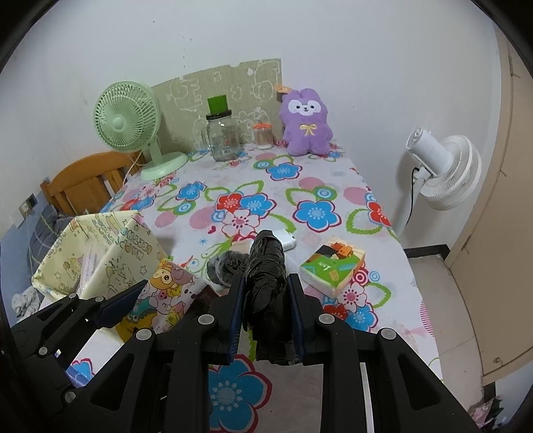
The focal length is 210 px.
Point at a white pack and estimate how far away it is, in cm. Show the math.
Pixel: (288, 241)
Opposite edges: (279, 229), (292, 249)
Apparent size = √((292 − 279)² + (249 − 229)²) = 24 px
True size ≈ 3.3 cm
Distance from the camera = focal length × true size / apparent size = 210 × 3.3 / 24 = 28.9 cm
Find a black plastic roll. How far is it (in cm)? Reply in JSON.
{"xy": [266, 282], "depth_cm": 10.8}
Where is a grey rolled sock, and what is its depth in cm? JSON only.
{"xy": [227, 266], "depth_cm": 20.7}
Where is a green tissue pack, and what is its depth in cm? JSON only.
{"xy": [333, 269], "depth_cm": 22.2}
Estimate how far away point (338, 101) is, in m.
0.540
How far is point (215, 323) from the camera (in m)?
0.075
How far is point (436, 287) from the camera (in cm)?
86.5
